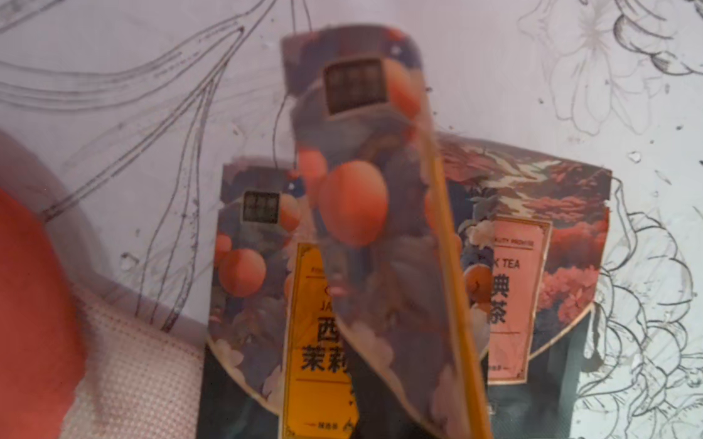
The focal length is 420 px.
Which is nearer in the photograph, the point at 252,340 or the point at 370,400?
the point at 370,400

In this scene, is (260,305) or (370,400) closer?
(370,400)

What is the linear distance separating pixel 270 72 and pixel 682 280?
0.496 ft

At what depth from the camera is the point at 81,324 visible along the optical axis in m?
0.125

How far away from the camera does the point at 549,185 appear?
126 mm

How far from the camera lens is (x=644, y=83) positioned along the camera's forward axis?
0.406ft

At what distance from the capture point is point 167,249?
5.09 inches

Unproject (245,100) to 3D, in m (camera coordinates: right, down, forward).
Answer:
(-0.029, -0.032, 0.124)

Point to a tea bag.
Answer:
(372,232)

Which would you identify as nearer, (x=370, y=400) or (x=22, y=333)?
(x=370, y=400)

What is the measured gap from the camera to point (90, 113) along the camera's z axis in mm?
124

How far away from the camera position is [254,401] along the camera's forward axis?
114 millimetres

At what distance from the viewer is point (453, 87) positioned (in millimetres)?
124

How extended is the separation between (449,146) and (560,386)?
0.085 metres

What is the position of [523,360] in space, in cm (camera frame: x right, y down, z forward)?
(5.6, 4.3, 13.2)

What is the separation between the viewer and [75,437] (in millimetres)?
124

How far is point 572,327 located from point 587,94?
73 millimetres

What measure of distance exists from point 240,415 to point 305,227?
0.046 m
